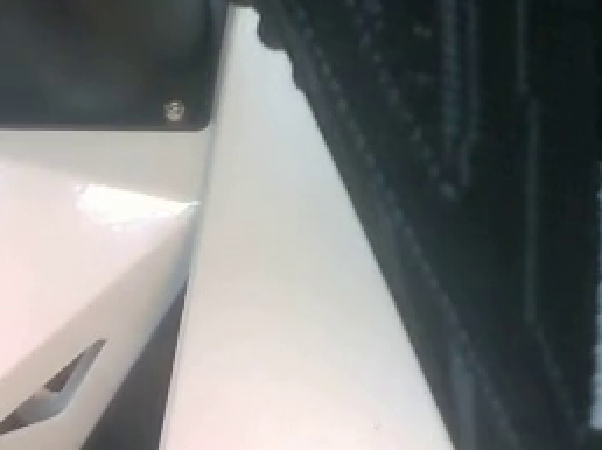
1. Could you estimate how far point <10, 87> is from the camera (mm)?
about 446 millimetres
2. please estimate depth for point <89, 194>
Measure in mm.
about 449 millimetres
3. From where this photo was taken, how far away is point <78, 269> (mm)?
about 438 millimetres
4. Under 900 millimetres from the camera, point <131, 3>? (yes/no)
yes
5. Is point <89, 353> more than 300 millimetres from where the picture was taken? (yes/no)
yes
